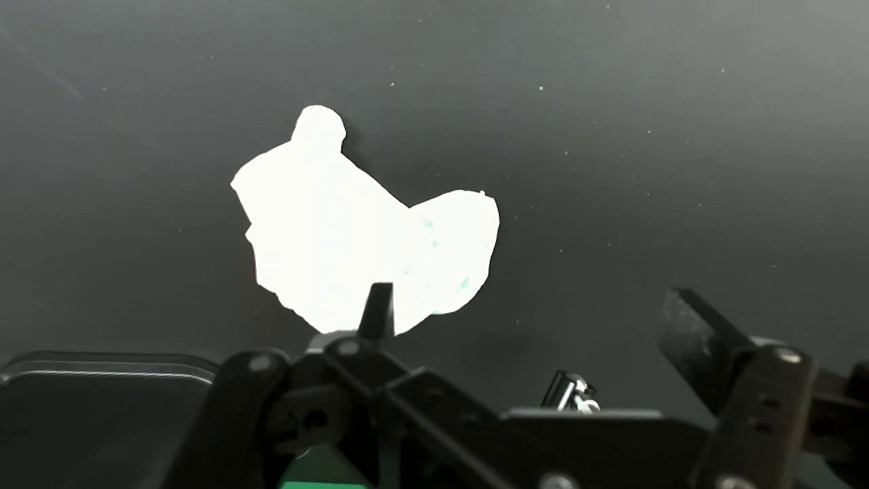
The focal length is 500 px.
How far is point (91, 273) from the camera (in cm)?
49.0
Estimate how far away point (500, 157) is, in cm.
43.6
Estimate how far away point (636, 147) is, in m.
0.431
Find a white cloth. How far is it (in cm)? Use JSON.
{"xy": [346, 231], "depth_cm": 46.1}
